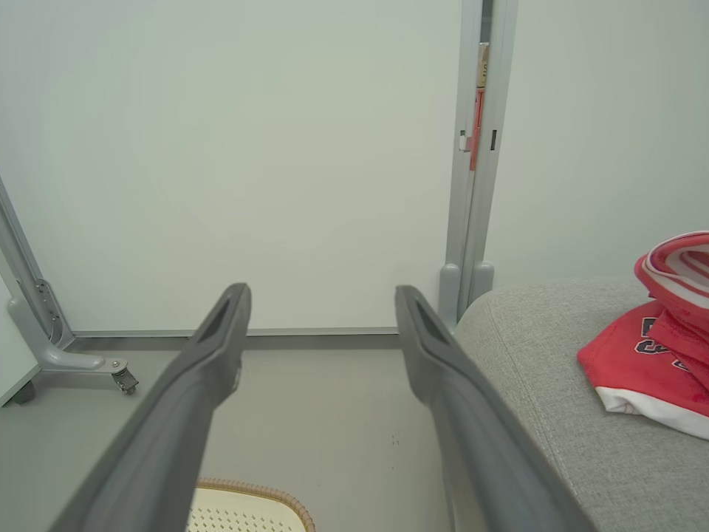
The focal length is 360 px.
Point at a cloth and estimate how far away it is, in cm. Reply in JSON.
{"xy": [682, 363], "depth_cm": 26.0}
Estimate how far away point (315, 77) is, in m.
0.62
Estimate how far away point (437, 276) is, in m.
0.77
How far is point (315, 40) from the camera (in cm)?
60.0
